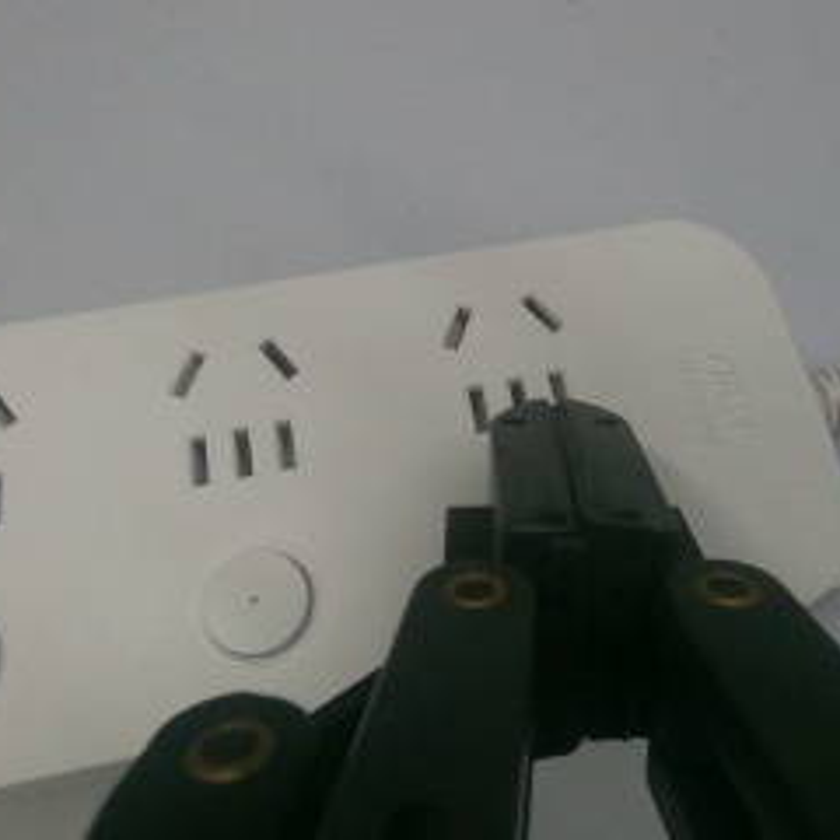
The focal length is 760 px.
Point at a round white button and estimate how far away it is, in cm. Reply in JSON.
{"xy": [257, 603], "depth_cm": 10.2}
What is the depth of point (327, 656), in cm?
10.1
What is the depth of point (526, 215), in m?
0.165
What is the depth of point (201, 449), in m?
0.113
